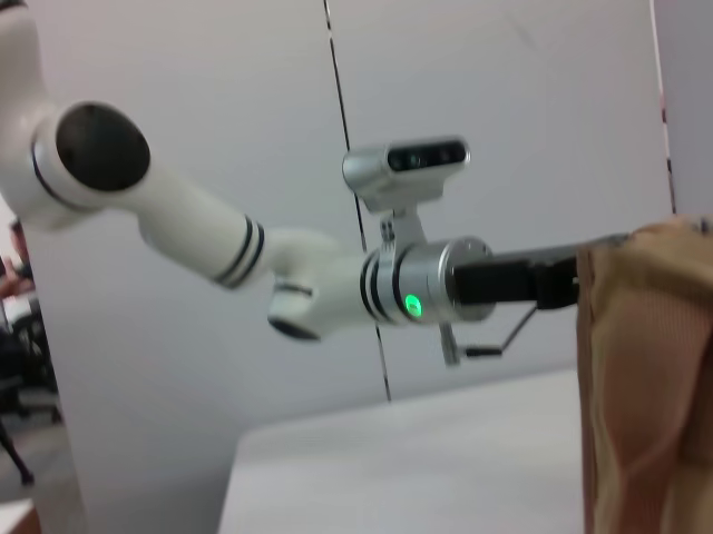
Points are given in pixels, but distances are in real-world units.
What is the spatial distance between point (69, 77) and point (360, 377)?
501 millimetres

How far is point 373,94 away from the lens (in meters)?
0.835

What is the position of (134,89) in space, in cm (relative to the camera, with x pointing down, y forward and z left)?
(-21.1, 80.0, 27.0)

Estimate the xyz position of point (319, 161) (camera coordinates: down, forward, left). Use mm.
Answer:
(-133, 837, 56)

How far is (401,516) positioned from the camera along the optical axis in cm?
59.3

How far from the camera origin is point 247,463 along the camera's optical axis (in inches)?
29.80

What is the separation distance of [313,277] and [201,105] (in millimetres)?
344

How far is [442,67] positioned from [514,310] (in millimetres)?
330

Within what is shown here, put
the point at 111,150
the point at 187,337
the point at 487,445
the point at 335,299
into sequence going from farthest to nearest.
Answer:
the point at 187,337
the point at 487,445
the point at 335,299
the point at 111,150

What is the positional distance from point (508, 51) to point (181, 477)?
0.675 m

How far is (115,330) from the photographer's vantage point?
2.699 ft

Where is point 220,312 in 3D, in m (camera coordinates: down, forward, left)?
(0.054, 0.836, 0.178)

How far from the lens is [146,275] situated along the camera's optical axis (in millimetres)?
820

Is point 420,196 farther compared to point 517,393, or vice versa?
point 517,393

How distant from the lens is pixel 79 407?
82.7 cm

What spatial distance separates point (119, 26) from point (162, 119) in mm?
114

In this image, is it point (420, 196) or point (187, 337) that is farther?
point (187, 337)

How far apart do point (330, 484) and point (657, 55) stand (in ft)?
2.200

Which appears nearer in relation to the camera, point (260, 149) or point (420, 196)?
point (420, 196)

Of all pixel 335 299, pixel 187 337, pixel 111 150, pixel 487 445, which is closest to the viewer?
pixel 111 150

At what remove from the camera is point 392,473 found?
67.7cm

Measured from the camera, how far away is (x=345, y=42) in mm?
823

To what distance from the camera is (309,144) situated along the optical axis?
83.2cm
